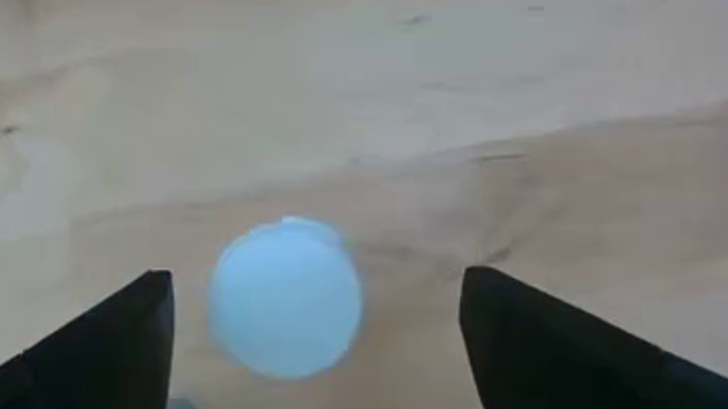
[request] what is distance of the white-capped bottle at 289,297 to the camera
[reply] Roughly 11cm.
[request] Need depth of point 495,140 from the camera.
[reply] Roughly 18cm.
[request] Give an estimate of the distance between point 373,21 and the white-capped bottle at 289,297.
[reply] Roughly 10cm.
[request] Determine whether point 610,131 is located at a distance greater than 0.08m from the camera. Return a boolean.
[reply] True
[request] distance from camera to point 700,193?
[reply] Roughly 17cm.
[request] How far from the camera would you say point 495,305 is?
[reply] Roughly 10cm.
